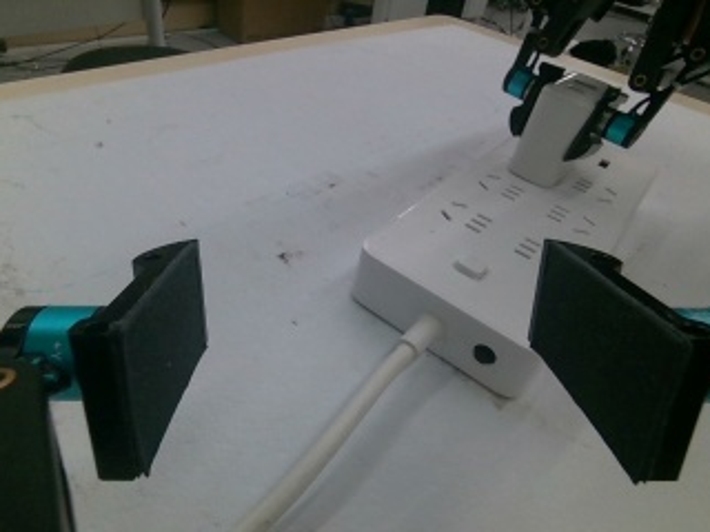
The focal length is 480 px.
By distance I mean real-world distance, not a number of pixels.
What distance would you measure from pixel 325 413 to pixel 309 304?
0.184 feet

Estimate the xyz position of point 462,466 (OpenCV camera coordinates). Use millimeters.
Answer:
(38, 71, 172)

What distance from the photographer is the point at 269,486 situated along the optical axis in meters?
0.155

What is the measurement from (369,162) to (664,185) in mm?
223

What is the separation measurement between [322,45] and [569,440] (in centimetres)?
45.1

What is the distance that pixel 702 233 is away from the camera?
32.2 cm

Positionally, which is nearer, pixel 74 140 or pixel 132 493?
pixel 132 493

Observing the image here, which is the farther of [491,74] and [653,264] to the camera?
[491,74]

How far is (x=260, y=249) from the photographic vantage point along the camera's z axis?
243 millimetres

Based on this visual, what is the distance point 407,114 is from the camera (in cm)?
39.9

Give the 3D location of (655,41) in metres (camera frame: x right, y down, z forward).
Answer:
(0.142, -0.107, 0.236)

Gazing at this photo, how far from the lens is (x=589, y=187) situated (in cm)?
28.4

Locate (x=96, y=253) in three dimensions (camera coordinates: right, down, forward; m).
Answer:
(-0.124, -0.006, 0.222)

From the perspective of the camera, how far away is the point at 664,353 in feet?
0.237

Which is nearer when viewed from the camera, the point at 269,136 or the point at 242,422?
the point at 242,422

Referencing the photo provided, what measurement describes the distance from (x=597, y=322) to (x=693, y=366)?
0.065ft

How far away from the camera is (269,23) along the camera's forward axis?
2421 millimetres

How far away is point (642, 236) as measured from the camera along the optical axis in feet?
1.010

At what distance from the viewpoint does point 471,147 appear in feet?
1.207

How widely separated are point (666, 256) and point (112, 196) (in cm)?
32.3

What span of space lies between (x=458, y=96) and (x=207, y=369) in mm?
358

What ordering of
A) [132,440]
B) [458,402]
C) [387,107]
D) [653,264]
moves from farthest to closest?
[387,107], [653,264], [458,402], [132,440]

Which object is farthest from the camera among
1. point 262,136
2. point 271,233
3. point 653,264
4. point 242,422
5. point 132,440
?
point 262,136
